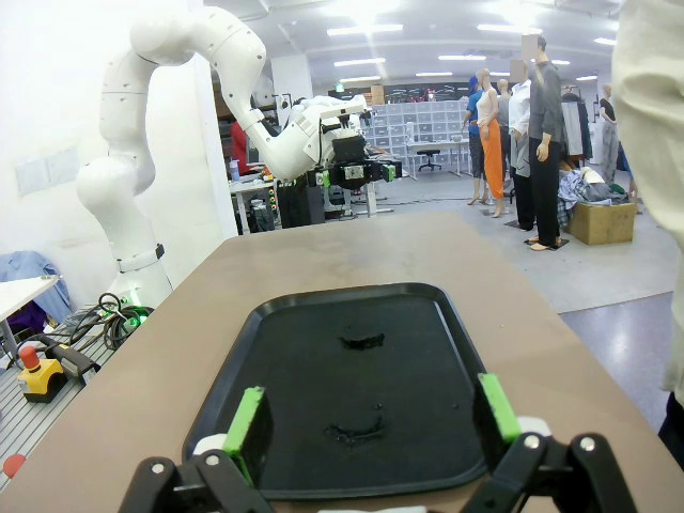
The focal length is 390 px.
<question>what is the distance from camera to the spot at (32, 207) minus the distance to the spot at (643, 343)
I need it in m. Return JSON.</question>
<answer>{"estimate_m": 0.4}</answer>
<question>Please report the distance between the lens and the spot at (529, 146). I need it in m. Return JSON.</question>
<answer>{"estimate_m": 2.9}</answer>
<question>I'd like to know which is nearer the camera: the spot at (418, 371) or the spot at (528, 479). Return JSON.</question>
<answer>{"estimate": "spot at (528, 479)"}</answer>
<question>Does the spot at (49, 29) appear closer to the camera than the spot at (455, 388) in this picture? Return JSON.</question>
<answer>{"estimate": false}</answer>
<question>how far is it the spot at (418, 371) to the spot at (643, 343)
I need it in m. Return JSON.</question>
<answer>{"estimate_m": 1.9}</answer>
